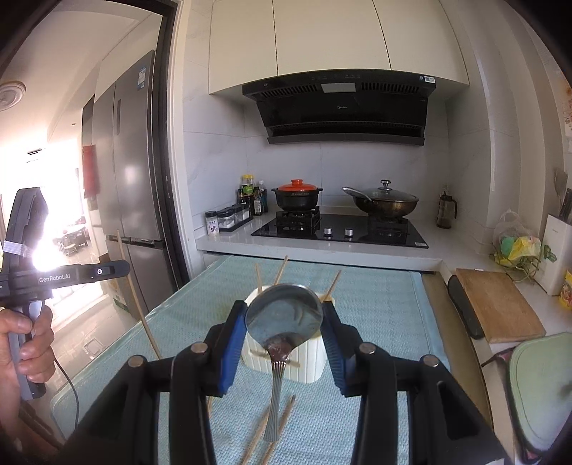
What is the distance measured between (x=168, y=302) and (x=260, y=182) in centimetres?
92.2

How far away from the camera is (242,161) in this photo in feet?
4.194

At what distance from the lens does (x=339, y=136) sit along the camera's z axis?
102.1 cm

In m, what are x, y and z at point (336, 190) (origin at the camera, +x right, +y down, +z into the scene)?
(0.313, -0.329, 1.221)

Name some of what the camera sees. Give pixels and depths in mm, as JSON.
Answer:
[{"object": "shiny spoon", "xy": [284, 314], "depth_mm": 108}, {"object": "box", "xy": [314, 361], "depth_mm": 315}]

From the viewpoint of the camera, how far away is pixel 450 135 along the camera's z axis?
82.3cm

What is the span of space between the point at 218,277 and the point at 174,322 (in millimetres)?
252

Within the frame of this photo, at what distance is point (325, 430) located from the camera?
24.7 centimetres

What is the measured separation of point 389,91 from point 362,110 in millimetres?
174

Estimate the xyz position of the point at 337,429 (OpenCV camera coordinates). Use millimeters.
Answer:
(85, 282, 246)

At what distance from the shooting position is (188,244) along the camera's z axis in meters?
0.915

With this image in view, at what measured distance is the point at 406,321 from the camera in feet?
1.505

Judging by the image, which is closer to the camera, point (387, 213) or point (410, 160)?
point (387, 213)

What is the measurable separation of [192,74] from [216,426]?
1229mm

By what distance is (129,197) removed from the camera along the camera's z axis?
0.969m

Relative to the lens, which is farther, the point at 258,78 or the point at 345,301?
the point at 258,78

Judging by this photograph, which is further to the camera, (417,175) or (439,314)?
(417,175)

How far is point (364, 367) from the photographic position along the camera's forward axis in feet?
0.217
